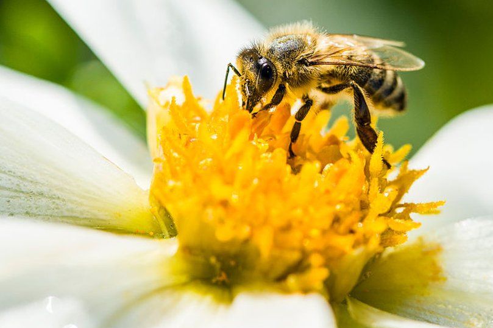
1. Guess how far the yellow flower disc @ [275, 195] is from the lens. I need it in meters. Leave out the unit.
0.073
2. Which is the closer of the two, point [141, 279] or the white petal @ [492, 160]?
point [141, 279]
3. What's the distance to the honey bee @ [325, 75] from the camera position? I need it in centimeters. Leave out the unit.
8.3
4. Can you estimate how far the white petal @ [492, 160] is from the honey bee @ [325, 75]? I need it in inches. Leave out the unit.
0.8
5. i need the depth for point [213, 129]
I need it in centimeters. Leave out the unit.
7.6
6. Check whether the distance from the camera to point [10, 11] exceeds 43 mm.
yes
